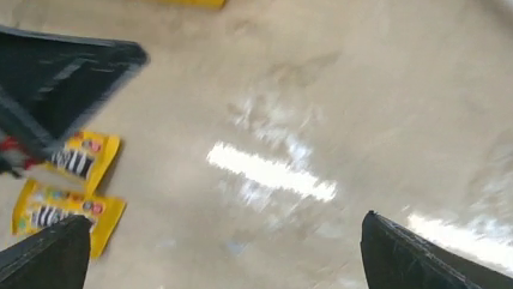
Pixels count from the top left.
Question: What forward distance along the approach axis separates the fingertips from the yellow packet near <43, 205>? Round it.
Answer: ~20 centimetres

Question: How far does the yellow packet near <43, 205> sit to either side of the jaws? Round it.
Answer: left: 19 centimetres

